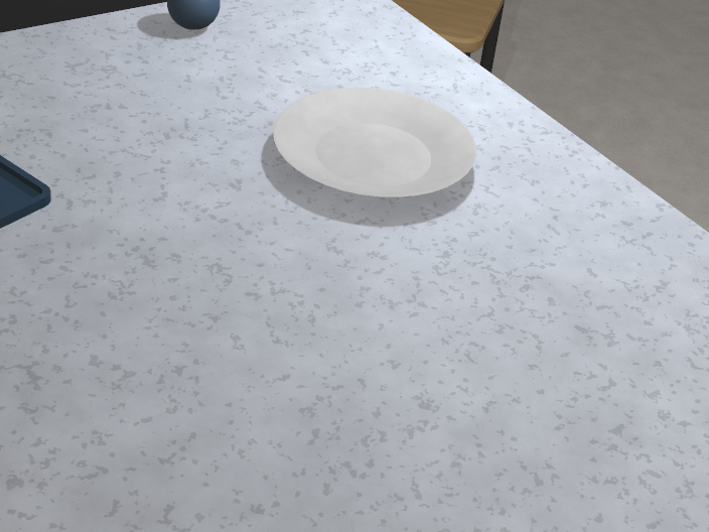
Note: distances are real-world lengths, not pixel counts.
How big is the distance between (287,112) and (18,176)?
30.7cm

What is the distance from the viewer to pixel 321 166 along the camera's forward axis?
4.441 ft

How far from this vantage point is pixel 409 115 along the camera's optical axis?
1445 mm

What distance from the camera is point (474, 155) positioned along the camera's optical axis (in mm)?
1368

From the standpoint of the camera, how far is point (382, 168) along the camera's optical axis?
136.5 centimetres

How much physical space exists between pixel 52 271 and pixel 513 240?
46.4cm

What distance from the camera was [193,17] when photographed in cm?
154.8

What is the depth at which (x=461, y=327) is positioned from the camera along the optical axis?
1.168 metres

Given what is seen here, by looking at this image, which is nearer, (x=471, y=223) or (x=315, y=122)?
(x=471, y=223)

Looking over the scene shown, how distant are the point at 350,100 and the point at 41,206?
0.391 metres

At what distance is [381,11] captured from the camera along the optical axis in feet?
5.513

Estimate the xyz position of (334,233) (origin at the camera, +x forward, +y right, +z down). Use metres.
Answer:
(1.268, -0.020, -0.033)

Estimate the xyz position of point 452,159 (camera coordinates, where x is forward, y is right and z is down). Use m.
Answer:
(1.377, 0.109, -0.118)

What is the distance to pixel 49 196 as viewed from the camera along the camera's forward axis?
125.8cm

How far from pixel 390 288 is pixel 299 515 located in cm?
30.2

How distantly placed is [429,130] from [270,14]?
1.115 ft

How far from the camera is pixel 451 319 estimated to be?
3.859 feet

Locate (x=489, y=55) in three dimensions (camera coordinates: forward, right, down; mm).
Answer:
(2719, 297, -460)

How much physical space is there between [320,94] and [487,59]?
4.425 ft
